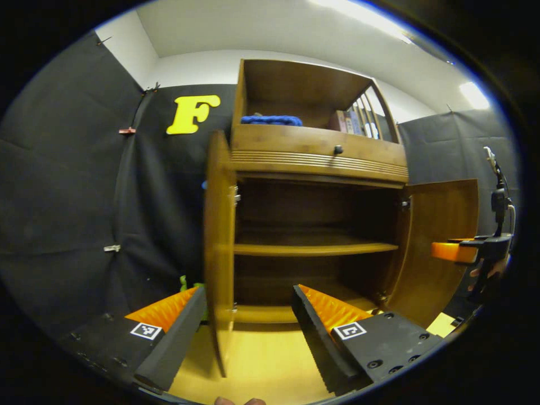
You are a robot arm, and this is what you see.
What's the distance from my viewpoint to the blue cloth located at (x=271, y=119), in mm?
491 mm
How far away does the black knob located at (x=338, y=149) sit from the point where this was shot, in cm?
43.3 cm
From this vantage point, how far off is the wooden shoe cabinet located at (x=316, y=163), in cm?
44.8 cm
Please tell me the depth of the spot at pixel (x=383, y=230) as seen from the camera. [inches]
22.2 in
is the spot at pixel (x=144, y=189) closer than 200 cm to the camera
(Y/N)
Y
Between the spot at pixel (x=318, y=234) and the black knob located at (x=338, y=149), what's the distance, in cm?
41.5 cm
